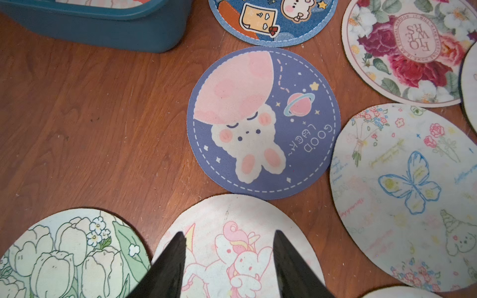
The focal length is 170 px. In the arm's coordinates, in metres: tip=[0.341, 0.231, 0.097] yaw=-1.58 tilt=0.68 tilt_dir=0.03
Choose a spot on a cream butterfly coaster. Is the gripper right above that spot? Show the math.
Cream butterfly coaster: pixel (412, 185)
Spot straight below the gripper: (234, 216)
Error right in the image ≈ 0.190 m
Error up in the image ≈ 0.032 m
Image right, in the arm's axes = (cos(yaw), sin(yaw)) = (cos(-1.58), sin(-1.58)) = (-0.009, -1.000)
Image up, in the arm's axes = (-sin(yaw), cos(yaw)) = (1.000, -0.009)
Move = error right × image right + error up × image up = 0.190 × (-0.009, -1.000) + 0.032 × (1.000, -0.009) = (0.030, -0.190) m
New position = tip + move = (0.341, 0.231) + (0.030, -0.190) = (0.371, 0.041) m
Distance to move = √(0.030² + (-0.190)²) = 0.192 m
Lined up (within 0.02 m)? 0.192 ≥ 0.02, so no
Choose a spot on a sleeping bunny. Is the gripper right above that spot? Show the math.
Sleeping bunny: pixel (260, 121)
Spot straight below the gripper: (234, 216)
Error right in the image ≈ 0.030 m
Error up in the image ≈ 0.099 m
Image right, in the arm's axes = (cos(yaw), sin(yaw)) = (cos(-1.58), sin(-1.58)) = (-0.009, -1.000)
Image up, in the arm's axes = (-sin(yaw), cos(yaw)) = (1.000, -0.009)
Move = error right × image right + error up × image up = 0.030 × (-0.009, -1.000) + 0.099 × (1.000, -0.009) = (0.099, -0.031) m
New position = tip + move = (0.341, 0.231) + (0.099, -0.031) = (0.440, 0.200) m
Distance to move = √(0.099² + (-0.031)²) = 0.104 m
Lined up (within 0.02 m)? 0.104 ≥ 0.02, so no
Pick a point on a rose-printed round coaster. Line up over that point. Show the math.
Rose-printed round coaster: pixel (407, 49)
Spot straight below the gripper: (234, 216)
Error right in the image ≈ 0.215 m
Error up in the image ≈ 0.187 m
Image right, in the arm's axes = (cos(yaw), sin(yaw)) = (cos(-1.58), sin(-1.58)) = (-0.009, -1.000)
Image up, in the arm's axes = (-sin(yaw), cos(yaw)) = (1.000, -0.009)
Move = error right × image right + error up × image up = 0.215 × (-0.009, -1.000) + 0.187 × (1.000, -0.009) = (0.185, -0.217) m
New position = tip + move = (0.341, 0.231) + (0.185, -0.217) = (0.526, 0.014) m
Distance to move = √(0.185² + (-0.217)²) = 0.285 m
Lined up already (within 0.02 m)? 0.285 ≥ 0.02, so no
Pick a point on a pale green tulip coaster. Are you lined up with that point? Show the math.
Pale green tulip coaster: pixel (64, 252)
Spot straight below the gripper: (234, 216)
Error right in the image ≈ -0.180 m
Error up in the image ≈ -0.037 m
Image right, in the arm's axes = (cos(yaw), sin(yaw)) = (cos(-1.58), sin(-1.58)) = (-0.009, -1.000)
Image up, in the arm's axes = (-sin(yaw), cos(yaw)) = (1.000, -0.009)
Move = error right × image right + error up × image up = -0.180 × (-0.009, -1.000) + (-0.037) × (1.000, -0.009) = (-0.035, 0.180) m
New position = tip + move = (0.341, 0.231) + (-0.035, 0.180) = (0.306, 0.411) m
Distance to move = √((-0.035)² + 0.180²) = 0.183 m
Lined up (within 0.02 m)? 0.183 ≥ 0.02, so no
